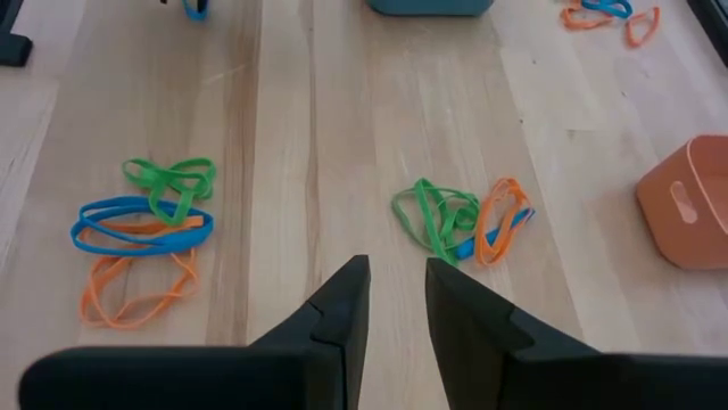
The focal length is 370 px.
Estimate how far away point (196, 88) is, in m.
0.288
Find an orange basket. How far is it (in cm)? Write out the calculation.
Pixel: (684, 187)
Edges: (682, 147), (682, 267)
Span in the image = 267 - 147 = 120 px
Real span ≈ 9.5 cm
Distance = focal length * real span / span in the image = 370 * 9.5 / 120 = 29.3 cm
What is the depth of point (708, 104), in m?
0.400
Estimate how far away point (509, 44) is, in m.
0.378
